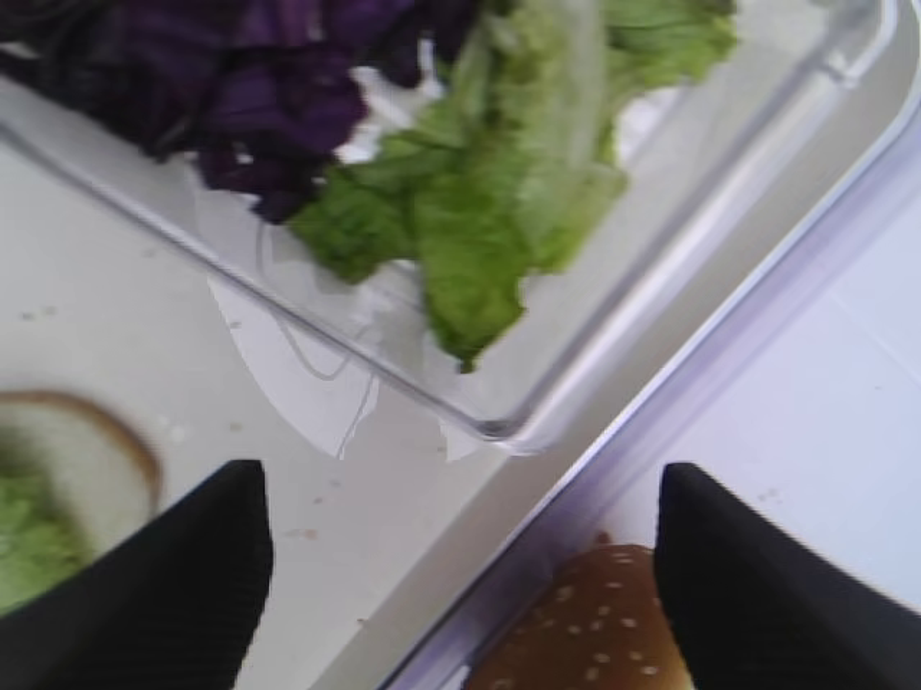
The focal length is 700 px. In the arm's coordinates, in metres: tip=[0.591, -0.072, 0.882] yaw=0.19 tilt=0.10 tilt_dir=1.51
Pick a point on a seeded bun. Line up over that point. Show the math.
Seeded bun: pixel (576, 631)
Going straight down, the gripper lands at: (455, 372)
Offset right in the image: about 0.031 m
Offset up in the image: about -0.066 m
Image right, in the arm's axes = (cos(yaw), sin(yaw)) = (cos(0.19), sin(0.19)) = (0.982, 0.189)
Image up, in the arm's axes = (-sin(yaw), cos(yaw)) = (-0.189, 0.982)
Move = offset right * image right + offset up * image up = 0.031 * (0.982, 0.189) + (-0.066) * (-0.189, 0.982) = (0.043, -0.059) m
Goal = tip + move = (0.591, -0.072) + (0.043, -0.059) = (0.634, -0.131) m
Distance to move = sqrt(0.043^2 + (-0.059)^2) = 0.073 m
Lined up before moving (within 0.02 m)? 0.073 >= 0.02, so no
